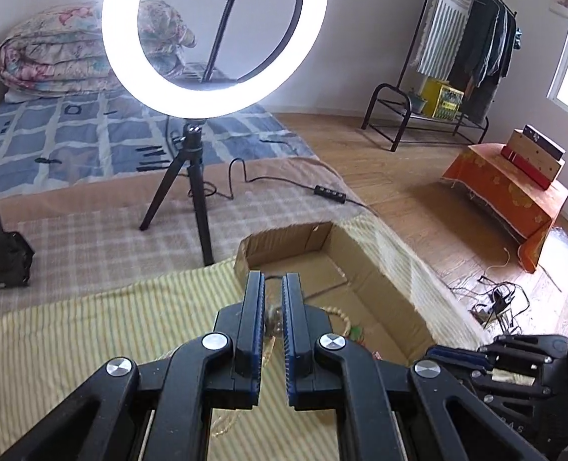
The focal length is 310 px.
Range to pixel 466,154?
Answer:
58.8 inches.
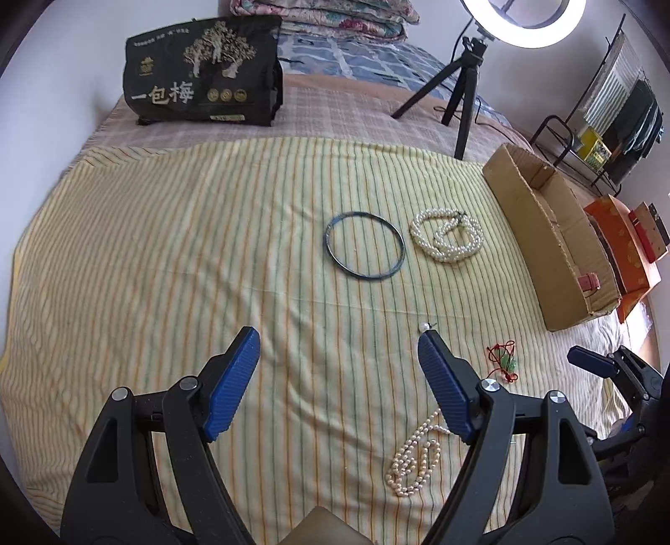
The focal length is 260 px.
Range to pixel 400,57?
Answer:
28.7 inches.
